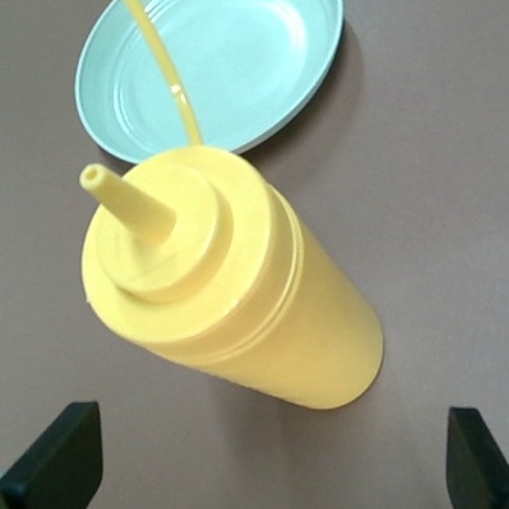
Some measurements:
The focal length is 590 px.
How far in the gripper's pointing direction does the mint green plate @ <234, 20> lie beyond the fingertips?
285mm

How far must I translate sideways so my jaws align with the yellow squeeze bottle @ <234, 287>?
12mm to the left

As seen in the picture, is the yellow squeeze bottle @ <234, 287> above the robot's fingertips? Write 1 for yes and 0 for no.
1

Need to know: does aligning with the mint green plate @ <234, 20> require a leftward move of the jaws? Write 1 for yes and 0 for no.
1

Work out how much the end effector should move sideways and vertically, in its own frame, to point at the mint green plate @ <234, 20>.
48mm to the left / 162mm up

